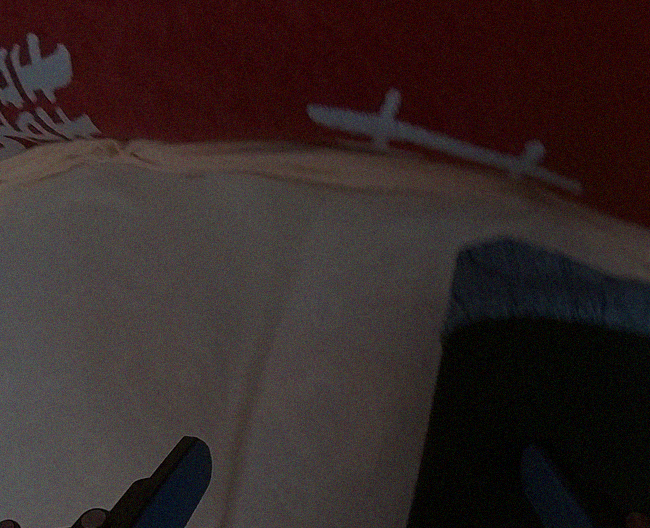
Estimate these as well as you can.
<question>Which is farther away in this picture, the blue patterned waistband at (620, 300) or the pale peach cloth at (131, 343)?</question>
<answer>the pale peach cloth</answer>
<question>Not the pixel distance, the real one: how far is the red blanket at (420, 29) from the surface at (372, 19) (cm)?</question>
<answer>approximately 2 centimeters</answer>
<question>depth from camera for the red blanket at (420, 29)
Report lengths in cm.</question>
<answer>approximately 13 centimeters</answer>
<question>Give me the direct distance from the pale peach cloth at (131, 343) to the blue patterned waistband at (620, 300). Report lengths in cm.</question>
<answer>approximately 27 centimeters</answer>
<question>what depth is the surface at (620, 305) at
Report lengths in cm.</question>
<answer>approximately 12 centimeters</answer>
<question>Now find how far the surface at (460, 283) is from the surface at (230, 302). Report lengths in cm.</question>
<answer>approximately 14 centimeters</answer>
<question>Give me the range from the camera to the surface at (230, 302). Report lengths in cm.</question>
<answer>approximately 22 centimeters</answer>
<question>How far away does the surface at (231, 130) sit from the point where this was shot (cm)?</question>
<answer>approximately 21 centimeters</answer>
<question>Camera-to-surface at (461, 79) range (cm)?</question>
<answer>approximately 15 centimeters</answer>
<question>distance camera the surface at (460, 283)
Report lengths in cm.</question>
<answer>approximately 15 centimeters</answer>
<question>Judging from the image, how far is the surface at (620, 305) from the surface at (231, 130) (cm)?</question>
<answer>approximately 22 centimeters</answer>
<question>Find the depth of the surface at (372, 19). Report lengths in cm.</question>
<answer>approximately 14 centimeters</answer>
